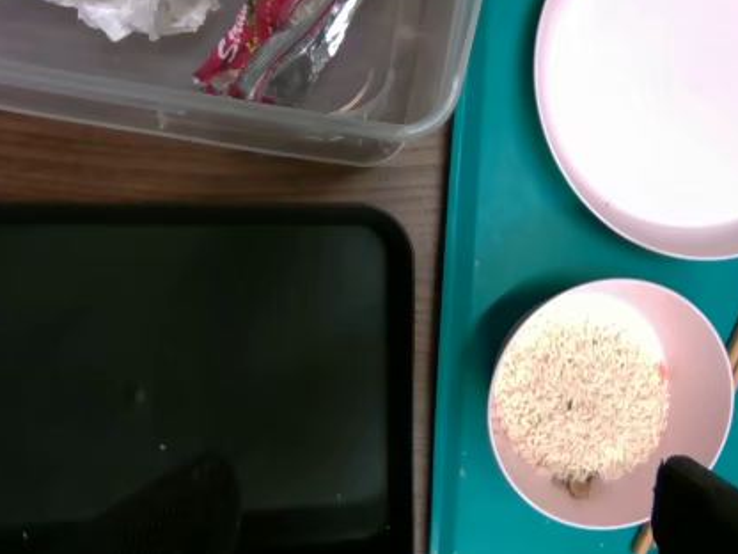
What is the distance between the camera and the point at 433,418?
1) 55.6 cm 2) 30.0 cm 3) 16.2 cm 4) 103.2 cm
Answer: 2)
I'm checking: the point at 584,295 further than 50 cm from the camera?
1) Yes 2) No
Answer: 2)
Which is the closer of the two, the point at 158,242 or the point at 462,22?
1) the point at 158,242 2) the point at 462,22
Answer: 2)
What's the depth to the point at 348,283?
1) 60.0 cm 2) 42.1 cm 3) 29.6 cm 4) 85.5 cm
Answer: 3)
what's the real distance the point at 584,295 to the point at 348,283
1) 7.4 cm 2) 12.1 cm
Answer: 2)
